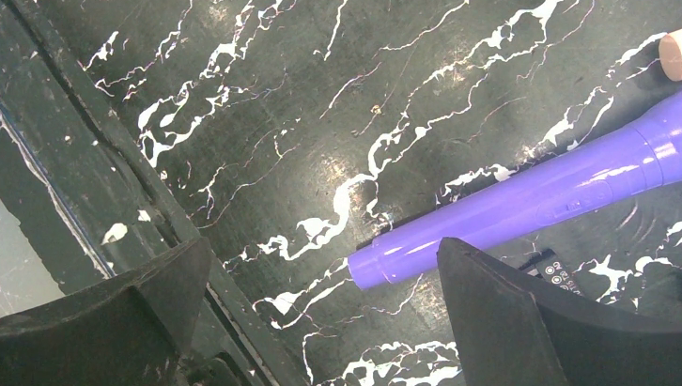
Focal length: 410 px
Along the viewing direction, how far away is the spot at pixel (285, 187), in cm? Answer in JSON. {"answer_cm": 28.9}
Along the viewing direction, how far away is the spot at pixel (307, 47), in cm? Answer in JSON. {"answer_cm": 27.4}
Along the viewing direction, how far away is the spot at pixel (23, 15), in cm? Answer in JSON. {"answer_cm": 33.3}
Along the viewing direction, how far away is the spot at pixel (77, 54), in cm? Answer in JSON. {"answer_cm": 32.2}
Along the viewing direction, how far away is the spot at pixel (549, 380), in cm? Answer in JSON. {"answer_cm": 7.7}
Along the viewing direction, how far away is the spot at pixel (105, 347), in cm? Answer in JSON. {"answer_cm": 7.8}
